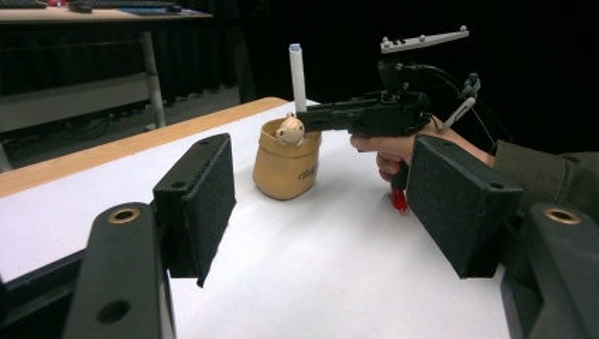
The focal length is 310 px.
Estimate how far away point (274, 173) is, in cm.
35.8
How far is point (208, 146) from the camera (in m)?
0.10
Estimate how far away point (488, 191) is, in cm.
7.5
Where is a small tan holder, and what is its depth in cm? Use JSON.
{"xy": [286, 165], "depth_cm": 35.2}
